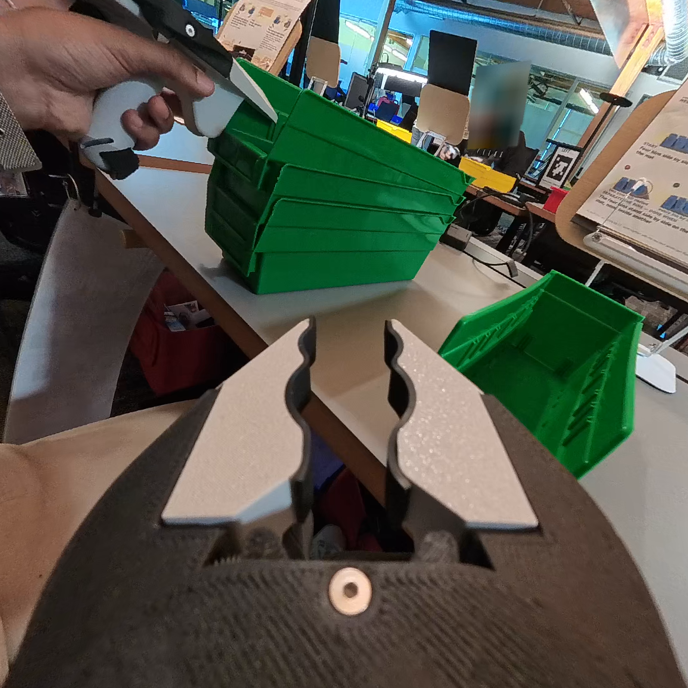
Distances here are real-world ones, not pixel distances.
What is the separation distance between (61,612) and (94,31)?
0.312m

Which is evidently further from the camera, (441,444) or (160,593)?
(441,444)

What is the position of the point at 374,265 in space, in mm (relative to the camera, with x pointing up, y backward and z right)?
(99, -438, 40)

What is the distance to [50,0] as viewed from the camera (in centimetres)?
22.8

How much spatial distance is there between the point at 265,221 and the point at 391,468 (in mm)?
272

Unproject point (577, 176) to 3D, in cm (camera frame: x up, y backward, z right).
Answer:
(205.0, -422.3, 286.7)

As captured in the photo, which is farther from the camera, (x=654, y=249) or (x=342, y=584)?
(x=654, y=249)

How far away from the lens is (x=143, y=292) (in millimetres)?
792

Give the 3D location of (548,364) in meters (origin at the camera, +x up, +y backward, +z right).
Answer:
(-0.026, -0.429, 0.258)

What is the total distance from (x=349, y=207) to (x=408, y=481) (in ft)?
1.054

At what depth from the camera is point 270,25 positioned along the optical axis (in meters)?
1.027

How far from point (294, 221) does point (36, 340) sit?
0.548 m

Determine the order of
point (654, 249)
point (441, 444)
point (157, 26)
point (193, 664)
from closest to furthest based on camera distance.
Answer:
point (193, 664), point (441, 444), point (157, 26), point (654, 249)

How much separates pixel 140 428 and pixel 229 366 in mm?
762

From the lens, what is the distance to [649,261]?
0.448 m

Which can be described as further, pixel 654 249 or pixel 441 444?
pixel 654 249

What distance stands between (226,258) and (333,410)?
23.1cm

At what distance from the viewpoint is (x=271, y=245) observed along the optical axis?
31.9cm

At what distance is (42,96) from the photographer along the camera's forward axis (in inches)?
9.04

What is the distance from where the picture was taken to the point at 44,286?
1.870 ft

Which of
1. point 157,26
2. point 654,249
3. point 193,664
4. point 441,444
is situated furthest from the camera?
point 654,249

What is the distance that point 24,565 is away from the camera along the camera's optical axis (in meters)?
0.213

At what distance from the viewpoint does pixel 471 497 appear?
0.215 feet
